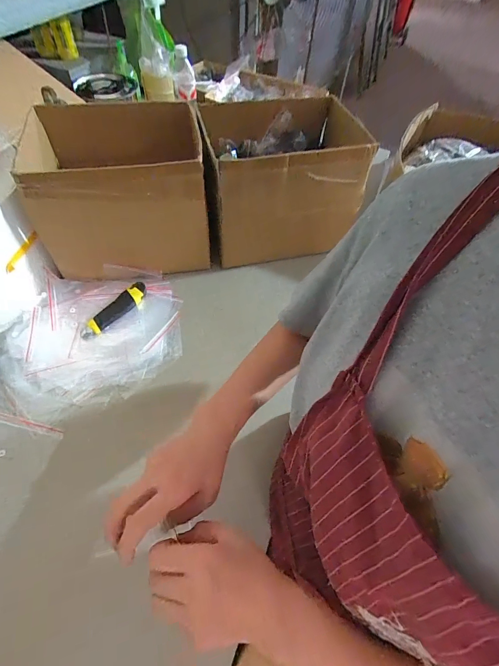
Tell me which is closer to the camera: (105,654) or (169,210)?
(105,654)

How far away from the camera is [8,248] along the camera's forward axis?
0.591 m

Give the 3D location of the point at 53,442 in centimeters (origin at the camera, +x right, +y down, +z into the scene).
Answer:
(-31.1, 17.4, 53.4)

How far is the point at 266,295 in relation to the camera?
72.1 centimetres

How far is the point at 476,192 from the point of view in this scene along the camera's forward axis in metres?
0.205

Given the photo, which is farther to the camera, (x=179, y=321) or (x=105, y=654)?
(x=179, y=321)

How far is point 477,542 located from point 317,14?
2.892 m

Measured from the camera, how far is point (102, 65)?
1.257m

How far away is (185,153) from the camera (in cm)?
88.2

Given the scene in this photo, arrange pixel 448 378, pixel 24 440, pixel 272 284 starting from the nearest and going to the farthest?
pixel 448 378, pixel 24 440, pixel 272 284

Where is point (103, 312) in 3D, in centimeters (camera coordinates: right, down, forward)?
(-28.5, -4.1, 65.8)

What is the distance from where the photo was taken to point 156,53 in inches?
40.94

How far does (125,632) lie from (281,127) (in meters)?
0.956

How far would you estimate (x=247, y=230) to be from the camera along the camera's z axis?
732 mm

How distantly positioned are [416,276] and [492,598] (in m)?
0.188

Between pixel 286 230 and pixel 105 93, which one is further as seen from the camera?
pixel 105 93

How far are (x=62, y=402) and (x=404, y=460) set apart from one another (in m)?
0.544

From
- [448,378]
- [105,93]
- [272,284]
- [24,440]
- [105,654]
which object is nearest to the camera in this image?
[448,378]

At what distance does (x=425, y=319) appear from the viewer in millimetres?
224

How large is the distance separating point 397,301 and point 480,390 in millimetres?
75

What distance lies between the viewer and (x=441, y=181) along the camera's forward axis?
9.58 inches

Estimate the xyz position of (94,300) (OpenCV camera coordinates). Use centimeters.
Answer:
(-31.5, -6.6, 68.4)

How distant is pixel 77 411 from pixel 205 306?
0.999ft
